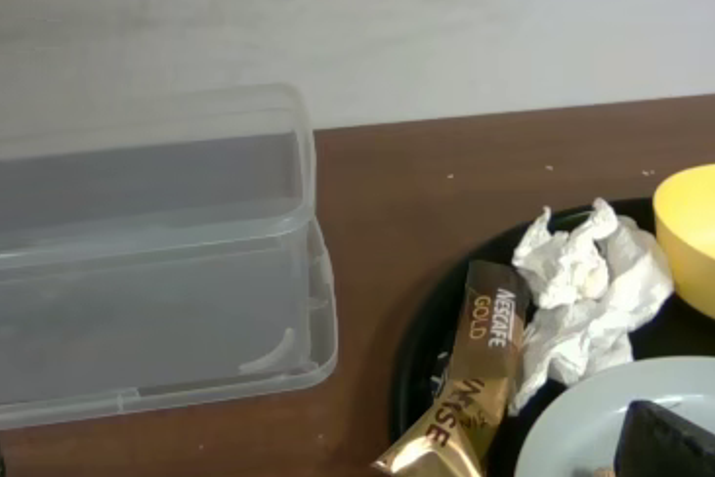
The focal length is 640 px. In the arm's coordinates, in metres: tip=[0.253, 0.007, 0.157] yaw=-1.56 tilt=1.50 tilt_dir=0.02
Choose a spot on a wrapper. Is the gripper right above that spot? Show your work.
Wrapper: at (465, 399)
Where the gripper would land: below the picture
Error right in the picture ≈ 0.054 m
Error up in the picture ≈ 0.133 m
Picture right, in the arm's axes = (cos(yaw), sin(yaw)) = (cos(-1.56), sin(-1.56)) = (0.011, -1.000)
Picture up, in the arm's axes = (-sin(yaw), cos(yaw)) = (1.000, 0.011)
Move = error right × picture right + error up × picture up = 0.054 × (0.011, -1.000) + 0.133 × (1.000, 0.011) = (0.134, -0.053) m
New position = tip + move = (0.253, 0.007) + (0.134, -0.053) = (0.387, -0.046) m
Length of the move = √(0.134² + (-0.053)²) = 0.144 m
Lined up (within 0.02 m)? 0.144 ≥ 0.02, so no
